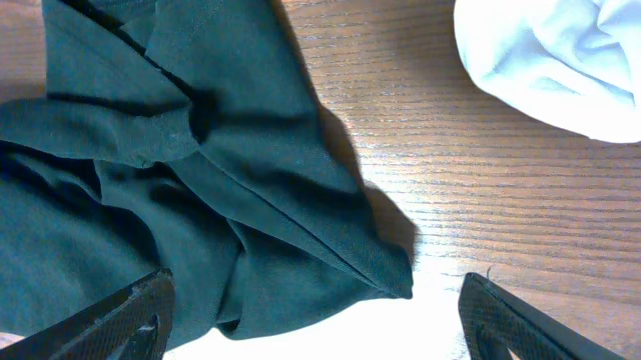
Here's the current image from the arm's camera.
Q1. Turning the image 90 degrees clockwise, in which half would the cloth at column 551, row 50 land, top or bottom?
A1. Bottom.

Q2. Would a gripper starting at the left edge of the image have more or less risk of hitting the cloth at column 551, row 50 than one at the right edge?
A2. Less.

